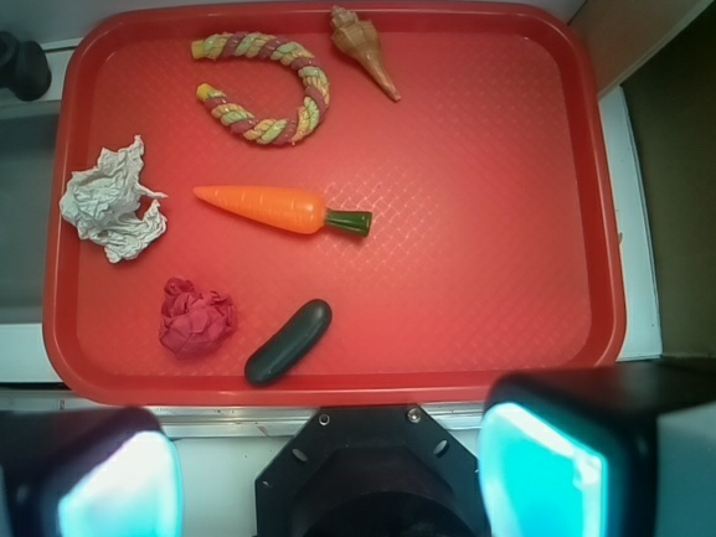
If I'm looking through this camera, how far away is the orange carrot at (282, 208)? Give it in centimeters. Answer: 27.1 centimeters from the camera.
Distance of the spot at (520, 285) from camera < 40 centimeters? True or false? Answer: True.
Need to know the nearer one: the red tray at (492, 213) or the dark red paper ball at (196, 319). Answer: The dark red paper ball is closer to the camera.
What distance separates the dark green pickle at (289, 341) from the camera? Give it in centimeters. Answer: Roughly 26.0 centimeters from the viewpoint.
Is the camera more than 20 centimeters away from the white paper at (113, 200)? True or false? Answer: True.
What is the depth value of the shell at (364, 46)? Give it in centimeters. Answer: About 29.6 centimeters from the camera.
